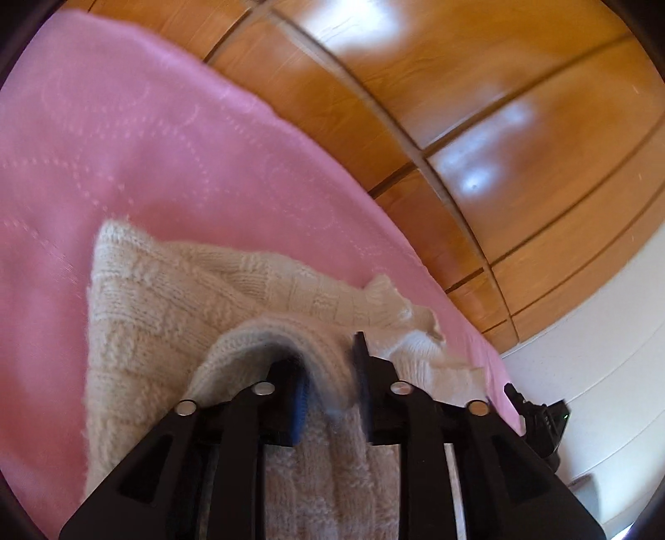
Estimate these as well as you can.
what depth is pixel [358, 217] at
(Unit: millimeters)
Approx. 350 millimetres.
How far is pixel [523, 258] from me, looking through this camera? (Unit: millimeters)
Approx. 608 millimetres.
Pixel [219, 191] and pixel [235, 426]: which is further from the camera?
Pixel [219, 191].
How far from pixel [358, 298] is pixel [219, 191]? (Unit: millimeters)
Approx. 133 millimetres.
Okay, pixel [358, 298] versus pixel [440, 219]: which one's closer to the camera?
Pixel [358, 298].
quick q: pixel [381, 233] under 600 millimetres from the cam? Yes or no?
Yes.
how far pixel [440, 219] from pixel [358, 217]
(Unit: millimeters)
Approx. 262 millimetres.
